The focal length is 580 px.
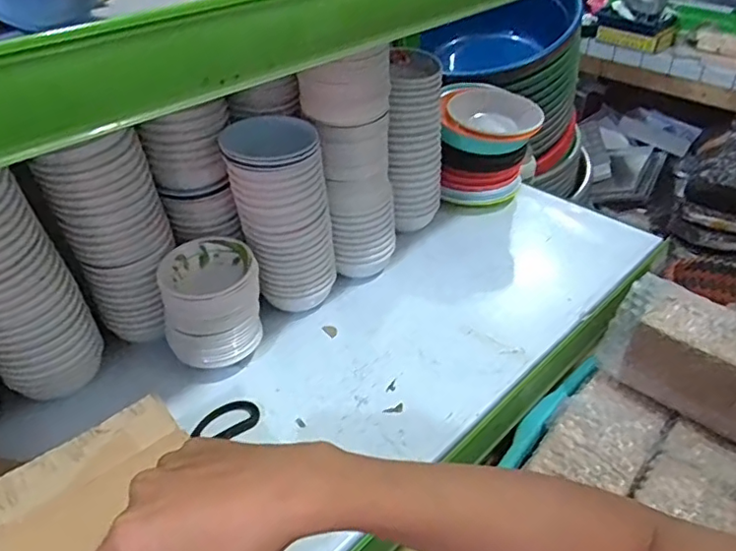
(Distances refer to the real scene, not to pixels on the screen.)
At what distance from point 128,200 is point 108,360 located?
17.1 centimetres

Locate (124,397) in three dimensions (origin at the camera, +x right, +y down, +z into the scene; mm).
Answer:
(-236, 118, 571)

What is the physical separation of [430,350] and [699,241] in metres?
1.672

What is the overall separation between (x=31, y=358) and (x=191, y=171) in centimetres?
21.8

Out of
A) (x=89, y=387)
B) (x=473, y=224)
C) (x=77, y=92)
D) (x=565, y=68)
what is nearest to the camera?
(x=77, y=92)

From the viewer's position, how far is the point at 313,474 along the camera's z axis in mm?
306

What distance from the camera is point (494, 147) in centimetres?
75.5

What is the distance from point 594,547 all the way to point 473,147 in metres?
0.538

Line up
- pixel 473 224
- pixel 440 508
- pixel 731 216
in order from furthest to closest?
pixel 731 216
pixel 473 224
pixel 440 508

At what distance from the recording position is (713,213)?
185.2 centimetres

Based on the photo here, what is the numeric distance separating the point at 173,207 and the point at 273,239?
10.0cm

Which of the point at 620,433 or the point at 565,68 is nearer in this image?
the point at 620,433

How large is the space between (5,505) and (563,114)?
107.9cm

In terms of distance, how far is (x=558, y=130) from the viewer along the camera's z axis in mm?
1182

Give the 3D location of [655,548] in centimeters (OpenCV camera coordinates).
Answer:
(16.7, 15.9, 33.4)

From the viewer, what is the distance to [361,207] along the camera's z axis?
0.625m

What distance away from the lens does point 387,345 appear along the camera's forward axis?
24.00 inches

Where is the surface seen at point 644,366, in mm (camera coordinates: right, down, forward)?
(277, 91, 577)

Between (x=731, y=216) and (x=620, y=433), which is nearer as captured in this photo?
(x=620, y=433)

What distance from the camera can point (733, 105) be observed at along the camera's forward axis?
6.173 ft

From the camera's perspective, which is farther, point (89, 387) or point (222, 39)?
point (89, 387)

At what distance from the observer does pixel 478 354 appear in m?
0.598

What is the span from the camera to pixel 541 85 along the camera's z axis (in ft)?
3.551
